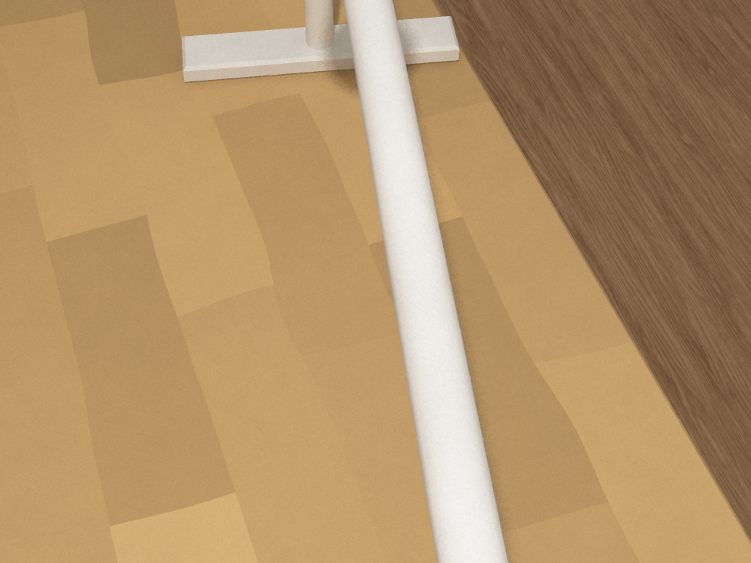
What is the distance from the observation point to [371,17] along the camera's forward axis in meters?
0.391

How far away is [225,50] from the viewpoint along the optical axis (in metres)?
0.719

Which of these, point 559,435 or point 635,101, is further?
point 635,101

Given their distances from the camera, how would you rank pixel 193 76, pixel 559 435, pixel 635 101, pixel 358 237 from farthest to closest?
pixel 635 101 → pixel 193 76 → pixel 358 237 → pixel 559 435

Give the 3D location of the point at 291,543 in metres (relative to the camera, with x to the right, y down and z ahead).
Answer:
(-0.036, 0.113, 0.538)

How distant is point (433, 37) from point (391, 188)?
39.8 centimetres

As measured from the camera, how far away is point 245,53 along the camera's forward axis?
0.717 m

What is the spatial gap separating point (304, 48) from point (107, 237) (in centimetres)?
16.6

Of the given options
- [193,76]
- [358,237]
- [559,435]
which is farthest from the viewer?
[193,76]

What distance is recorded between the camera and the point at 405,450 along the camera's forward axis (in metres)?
0.567

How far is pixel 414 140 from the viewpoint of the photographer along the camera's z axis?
36.0 cm

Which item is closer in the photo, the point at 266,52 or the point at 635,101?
the point at 266,52

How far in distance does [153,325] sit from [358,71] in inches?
10.39

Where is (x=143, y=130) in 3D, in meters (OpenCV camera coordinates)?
(-0.130, -0.084, 0.695)

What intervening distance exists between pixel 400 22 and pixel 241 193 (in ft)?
0.505

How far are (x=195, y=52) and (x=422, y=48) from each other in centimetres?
13.1

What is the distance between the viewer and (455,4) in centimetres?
179.3

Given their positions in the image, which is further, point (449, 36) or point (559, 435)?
point (449, 36)

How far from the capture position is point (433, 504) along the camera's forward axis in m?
0.289

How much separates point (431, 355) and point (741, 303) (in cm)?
121.8

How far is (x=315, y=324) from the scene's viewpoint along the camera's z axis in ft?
2.005

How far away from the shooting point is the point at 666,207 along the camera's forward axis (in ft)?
5.086

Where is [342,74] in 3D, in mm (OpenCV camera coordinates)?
(-19, -121, 724)
